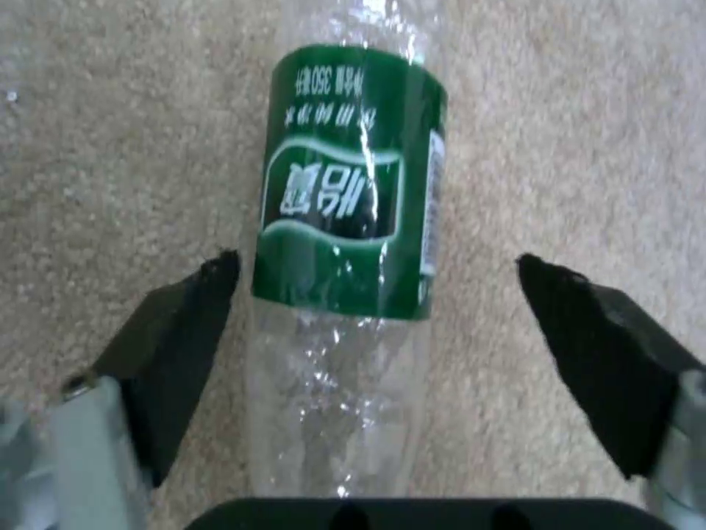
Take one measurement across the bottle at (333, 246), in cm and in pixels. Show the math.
Actual size ≈ 5.7 cm
Edge pixels: (258, 241), (435, 254)
Size in pixels = √((435 − 258)² + (254 − 241)²) = 177 px
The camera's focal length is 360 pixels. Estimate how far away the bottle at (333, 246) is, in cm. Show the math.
Depth = focal length × actual size ÷ size in pixels = 360 × 5.7 ÷ 177 = 11.6 cm
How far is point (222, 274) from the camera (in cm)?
11.2
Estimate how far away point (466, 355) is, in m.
0.185
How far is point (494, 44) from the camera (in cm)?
19.9
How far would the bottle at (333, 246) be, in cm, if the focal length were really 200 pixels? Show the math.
Depth = focal length × actual size ÷ size in pixels = 200 × 5.7 ÷ 177 = 6.4 cm
